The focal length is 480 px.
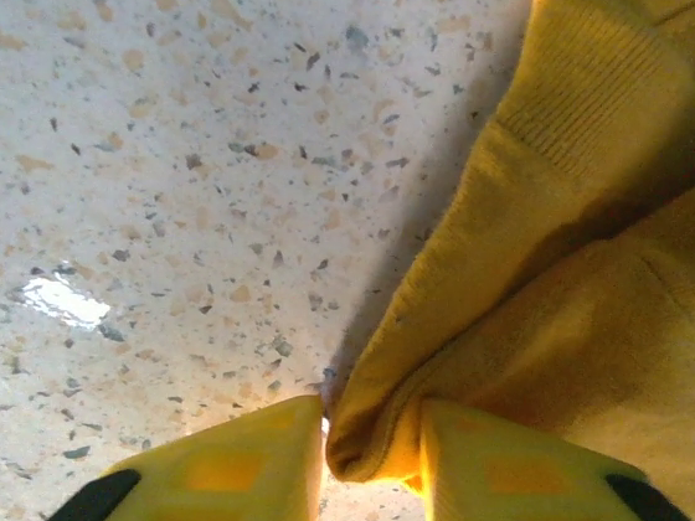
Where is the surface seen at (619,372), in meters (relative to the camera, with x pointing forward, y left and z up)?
(0.091, -0.052, -0.021)

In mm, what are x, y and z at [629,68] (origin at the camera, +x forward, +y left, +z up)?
(69, -42, 29)

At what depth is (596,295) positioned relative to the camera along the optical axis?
0.09m

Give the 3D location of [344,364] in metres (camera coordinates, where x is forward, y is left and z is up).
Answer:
(0.091, 0.001, -0.019)

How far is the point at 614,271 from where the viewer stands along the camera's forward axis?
0.09m

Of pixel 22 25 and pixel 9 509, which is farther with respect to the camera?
pixel 9 509

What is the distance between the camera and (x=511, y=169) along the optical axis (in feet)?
0.24

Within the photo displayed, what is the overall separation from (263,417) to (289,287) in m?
0.02

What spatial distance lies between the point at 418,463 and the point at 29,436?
7.0cm

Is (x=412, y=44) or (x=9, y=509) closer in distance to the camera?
(x=412, y=44)

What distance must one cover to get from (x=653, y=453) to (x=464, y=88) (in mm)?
91

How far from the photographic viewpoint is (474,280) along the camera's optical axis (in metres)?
0.08

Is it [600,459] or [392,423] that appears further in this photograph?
[392,423]

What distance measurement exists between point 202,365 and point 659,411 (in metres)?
0.09

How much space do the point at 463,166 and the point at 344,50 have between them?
0.087 feet

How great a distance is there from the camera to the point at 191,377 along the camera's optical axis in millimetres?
87

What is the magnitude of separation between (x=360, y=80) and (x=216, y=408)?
0.206 feet

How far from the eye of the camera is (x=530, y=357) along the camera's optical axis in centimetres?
8.8

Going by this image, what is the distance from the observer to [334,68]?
71 millimetres

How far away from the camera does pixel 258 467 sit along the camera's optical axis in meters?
0.07

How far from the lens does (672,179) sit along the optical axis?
8.4 cm
